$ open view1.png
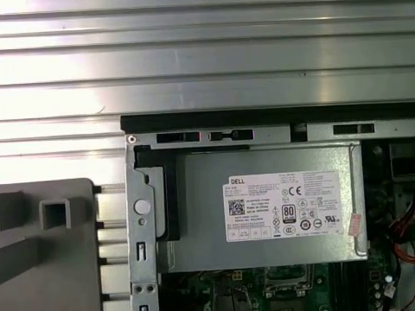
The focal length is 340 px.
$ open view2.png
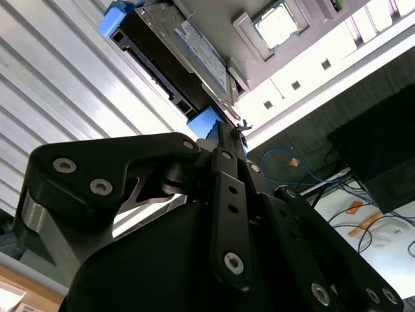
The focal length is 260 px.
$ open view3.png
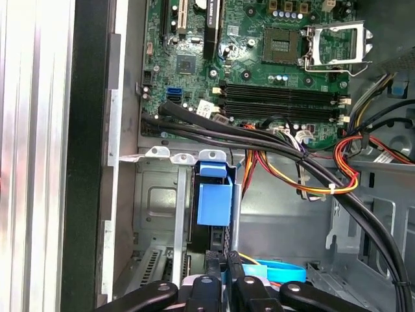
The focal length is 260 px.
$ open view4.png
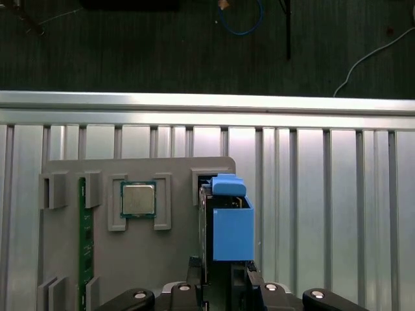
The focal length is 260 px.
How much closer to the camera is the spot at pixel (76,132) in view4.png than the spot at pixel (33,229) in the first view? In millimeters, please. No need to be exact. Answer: 88 millimetres
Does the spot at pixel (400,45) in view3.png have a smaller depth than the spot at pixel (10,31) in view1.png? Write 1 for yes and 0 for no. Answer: 1
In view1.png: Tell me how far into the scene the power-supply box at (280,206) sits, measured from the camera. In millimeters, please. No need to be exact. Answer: 222 millimetres
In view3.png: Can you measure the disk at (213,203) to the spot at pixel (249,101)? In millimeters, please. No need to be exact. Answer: 171 millimetres
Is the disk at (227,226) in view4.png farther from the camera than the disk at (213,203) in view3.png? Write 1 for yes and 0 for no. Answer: 0
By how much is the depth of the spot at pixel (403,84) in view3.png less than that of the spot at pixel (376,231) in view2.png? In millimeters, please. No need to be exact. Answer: 1064 millimetres
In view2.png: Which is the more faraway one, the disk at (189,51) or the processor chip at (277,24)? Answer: the processor chip
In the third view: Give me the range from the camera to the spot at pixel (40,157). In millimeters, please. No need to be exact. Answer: 308 millimetres
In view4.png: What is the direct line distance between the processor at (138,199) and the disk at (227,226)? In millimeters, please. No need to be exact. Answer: 158 millimetres
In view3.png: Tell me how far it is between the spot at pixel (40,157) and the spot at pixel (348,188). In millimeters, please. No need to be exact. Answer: 338 millimetres
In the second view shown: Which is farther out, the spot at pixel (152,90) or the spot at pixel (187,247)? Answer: the spot at pixel (152,90)
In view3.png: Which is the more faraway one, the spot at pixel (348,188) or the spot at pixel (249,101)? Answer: the spot at pixel (249,101)
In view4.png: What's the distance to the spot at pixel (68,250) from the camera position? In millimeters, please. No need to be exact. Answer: 268 millimetres
